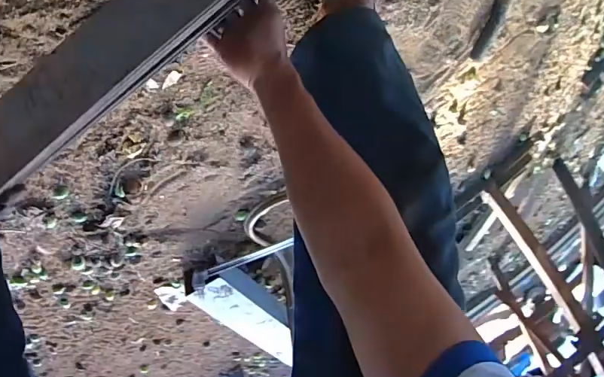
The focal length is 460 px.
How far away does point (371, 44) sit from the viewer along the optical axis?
0.582m

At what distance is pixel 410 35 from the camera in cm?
81.2

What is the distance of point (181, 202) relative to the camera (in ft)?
2.866

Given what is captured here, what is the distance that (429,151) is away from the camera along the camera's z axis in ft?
1.630

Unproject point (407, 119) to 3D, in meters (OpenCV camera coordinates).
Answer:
(0.125, -0.074, 0.530)

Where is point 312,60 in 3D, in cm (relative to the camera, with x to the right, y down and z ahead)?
(1.7, -16.7, 60.1)

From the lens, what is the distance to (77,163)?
694 millimetres

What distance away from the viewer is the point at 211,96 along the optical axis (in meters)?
0.713

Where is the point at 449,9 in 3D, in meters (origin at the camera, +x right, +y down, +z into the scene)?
(0.302, -0.318, 0.811)

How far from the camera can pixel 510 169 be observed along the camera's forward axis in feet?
4.834

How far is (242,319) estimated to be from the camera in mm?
1126

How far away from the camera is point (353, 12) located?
599 millimetres
